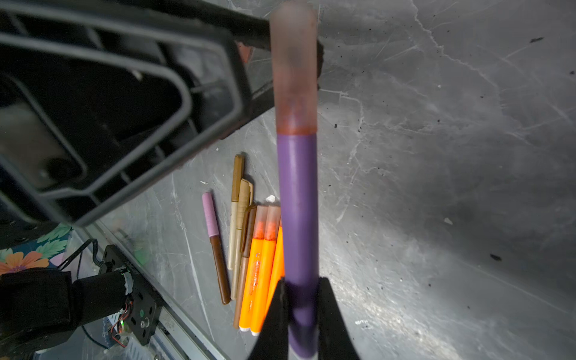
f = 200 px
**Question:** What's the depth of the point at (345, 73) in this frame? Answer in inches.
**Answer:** The point at (345, 73) sits about 9 inches away.

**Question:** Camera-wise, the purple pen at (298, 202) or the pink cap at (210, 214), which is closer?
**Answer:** the purple pen

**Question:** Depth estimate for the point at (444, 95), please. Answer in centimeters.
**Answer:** Roughly 17 centimeters from the viewpoint.

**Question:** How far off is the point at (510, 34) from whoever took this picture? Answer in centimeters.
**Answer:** Roughly 16 centimeters from the viewpoint.

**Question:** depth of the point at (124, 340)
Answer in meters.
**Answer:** About 0.33 meters.

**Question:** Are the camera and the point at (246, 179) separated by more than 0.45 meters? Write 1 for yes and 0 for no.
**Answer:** 0

